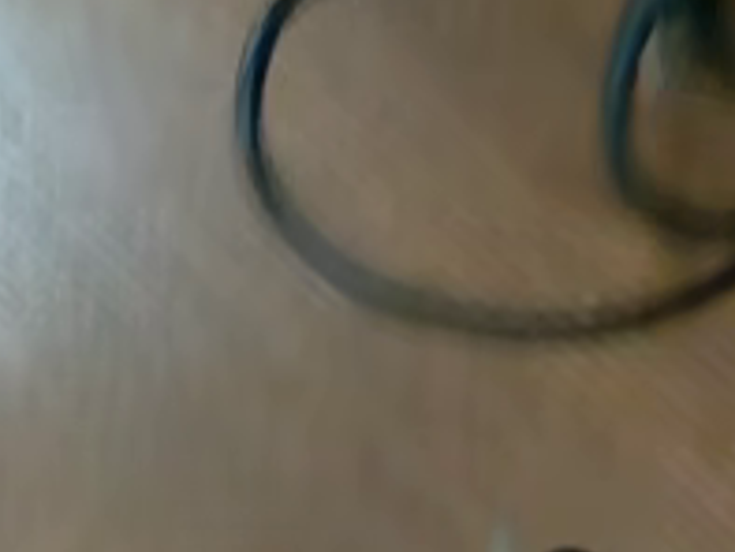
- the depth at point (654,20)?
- Somewhere near 165 millimeters.
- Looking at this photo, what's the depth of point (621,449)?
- I'd say 172 millimeters.
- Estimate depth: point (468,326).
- Roughly 178 millimeters from the viewpoint.
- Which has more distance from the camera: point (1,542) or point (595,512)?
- It's point (1,542).
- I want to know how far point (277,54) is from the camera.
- It's roughly 186 millimeters from the lens.
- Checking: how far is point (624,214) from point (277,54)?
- approx 57 millimeters
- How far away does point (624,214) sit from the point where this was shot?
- 169 millimeters from the camera.
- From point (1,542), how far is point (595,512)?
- About 106 millimeters.
